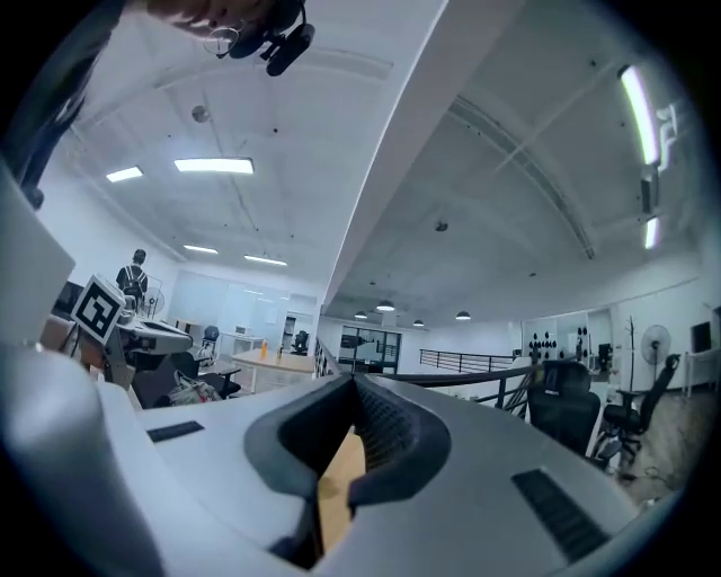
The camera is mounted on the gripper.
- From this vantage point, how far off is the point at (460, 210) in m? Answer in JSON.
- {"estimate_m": 2.68}
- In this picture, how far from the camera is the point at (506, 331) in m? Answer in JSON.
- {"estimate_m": 5.03}
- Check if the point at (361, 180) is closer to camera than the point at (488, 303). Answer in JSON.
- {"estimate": true}
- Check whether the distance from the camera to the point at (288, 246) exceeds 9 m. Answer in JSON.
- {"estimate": false}
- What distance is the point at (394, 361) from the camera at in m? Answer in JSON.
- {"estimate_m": 7.49}
